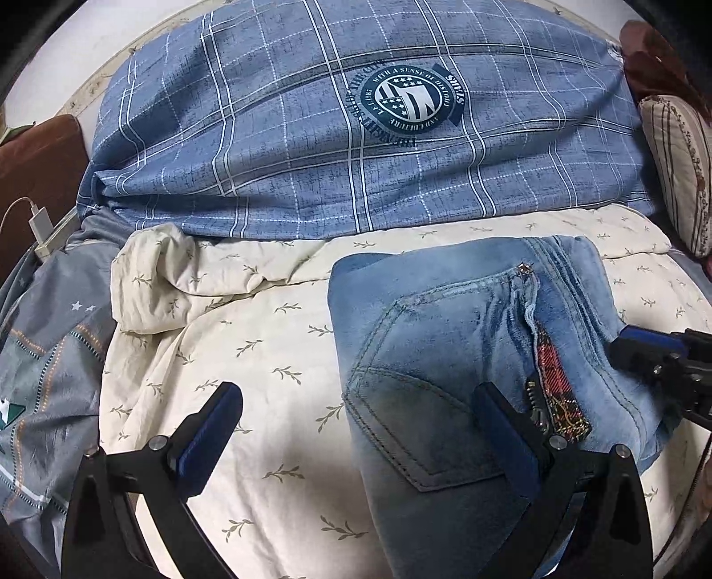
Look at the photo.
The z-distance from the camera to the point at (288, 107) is 11 inches.
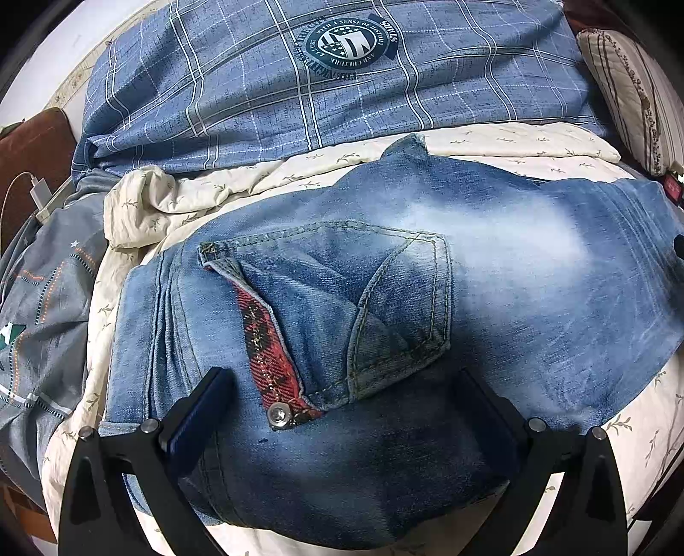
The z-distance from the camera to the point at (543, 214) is 6 inches.
